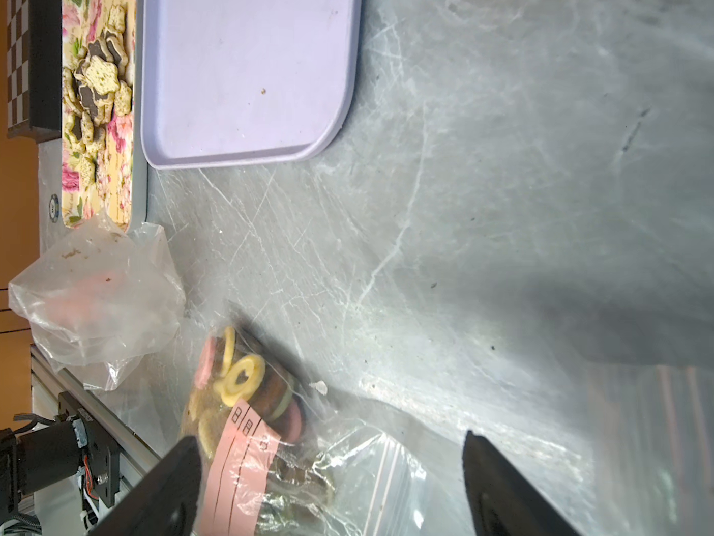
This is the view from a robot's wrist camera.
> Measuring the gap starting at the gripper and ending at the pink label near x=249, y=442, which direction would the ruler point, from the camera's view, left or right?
Left
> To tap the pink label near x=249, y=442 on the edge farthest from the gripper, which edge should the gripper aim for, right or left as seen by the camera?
Left
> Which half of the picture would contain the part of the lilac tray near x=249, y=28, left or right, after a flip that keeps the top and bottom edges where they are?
Right
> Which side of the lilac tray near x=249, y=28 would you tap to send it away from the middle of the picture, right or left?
Right
